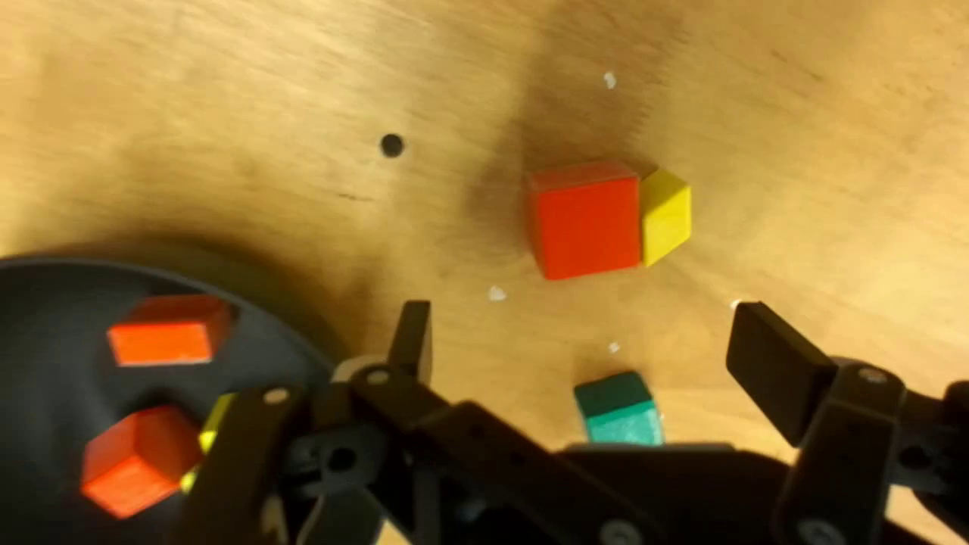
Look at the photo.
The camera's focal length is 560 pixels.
Input: Splitting the image with a vertical line between the orange-red block at pixel 139,456 and the yellow block at pixel 664,190, is the orange-red block at pixel 139,456 in the left or right part?
Output: Left
Input: Which side of the yellow block at pixel 664,190 do I nudge, right or left, so it ends up farther from the middle of the image?
Output: Left
Input: Does the left side of the frame lie nearer to the orange-red block at pixel 139,456 than the right side does?
Output: Yes
